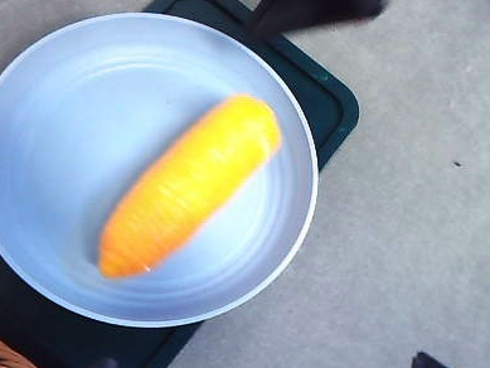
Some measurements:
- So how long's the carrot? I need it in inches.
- 5.8 inches
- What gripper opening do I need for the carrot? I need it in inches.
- 1.9 inches
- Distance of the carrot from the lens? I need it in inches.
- 13.3 inches
